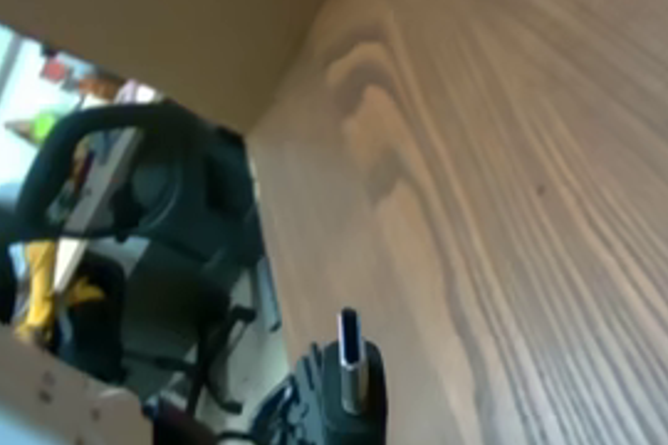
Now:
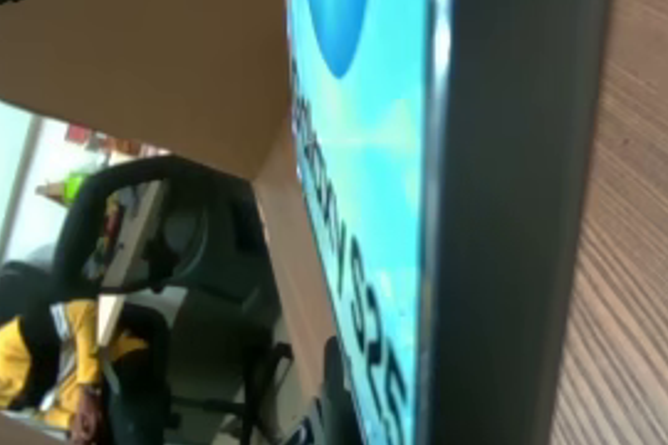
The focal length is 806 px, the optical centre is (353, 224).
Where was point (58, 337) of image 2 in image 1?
[15, 277]
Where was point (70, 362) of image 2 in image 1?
[25, 303]
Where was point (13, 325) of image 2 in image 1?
out of view
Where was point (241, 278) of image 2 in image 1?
[207, 236]
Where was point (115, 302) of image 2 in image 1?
[76, 248]
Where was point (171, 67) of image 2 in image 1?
[177, 8]
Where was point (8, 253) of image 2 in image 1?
out of view
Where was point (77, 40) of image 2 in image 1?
out of view
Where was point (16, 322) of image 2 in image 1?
out of view
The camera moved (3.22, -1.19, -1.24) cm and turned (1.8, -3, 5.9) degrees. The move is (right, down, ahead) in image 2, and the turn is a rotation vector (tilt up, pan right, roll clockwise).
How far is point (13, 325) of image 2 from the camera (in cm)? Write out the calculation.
Same point in image 1: out of view, so can't triangulate
Depth by eye ≈ 210.3 cm
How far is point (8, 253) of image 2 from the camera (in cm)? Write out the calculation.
Same point in image 1: out of view, so can't triangulate
Depth by eye ≈ 220.2 cm
